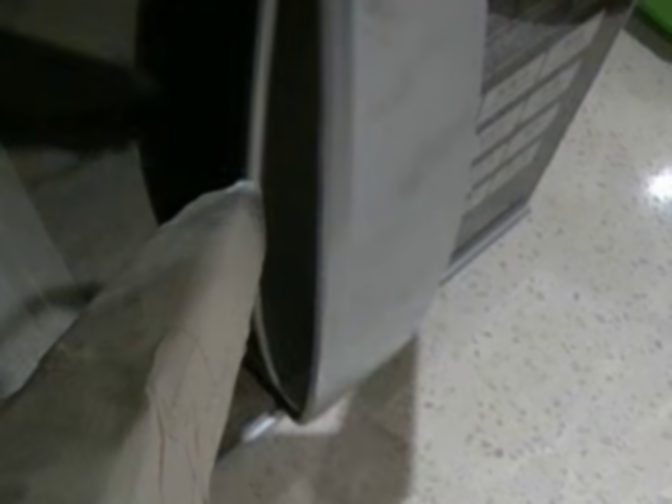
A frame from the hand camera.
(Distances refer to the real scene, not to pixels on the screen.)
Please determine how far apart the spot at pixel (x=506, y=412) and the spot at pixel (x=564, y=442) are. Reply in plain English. distance from the spot at pixel (x=506, y=412) to the spot at pixel (x=564, y=442) is roughly 0.9in
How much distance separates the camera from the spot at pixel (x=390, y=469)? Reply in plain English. Relative to the camera, the spot at pixel (x=390, y=469) sits at a depth of 11.9in.
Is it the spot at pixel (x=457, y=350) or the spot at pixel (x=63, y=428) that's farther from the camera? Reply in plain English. From the camera's viewpoint, the farther of the spot at pixel (x=457, y=350) and the spot at pixel (x=63, y=428) is the spot at pixel (x=457, y=350).
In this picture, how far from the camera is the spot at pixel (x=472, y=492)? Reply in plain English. In camera coordinates, the spot at pixel (x=472, y=492) has a depth of 11.8in.
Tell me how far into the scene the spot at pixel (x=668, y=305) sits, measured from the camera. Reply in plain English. Seen from the camera, the spot at pixel (x=668, y=305) lies at a depth of 13.0in.
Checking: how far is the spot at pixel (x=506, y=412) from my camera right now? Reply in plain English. The spot at pixel (x=506, y=412) appears at a camera distance of 12.3in.
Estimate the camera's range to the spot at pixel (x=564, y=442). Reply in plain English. The estimated depth of the spot at pixel (x=564, y=442) from the camera is 12.1in.
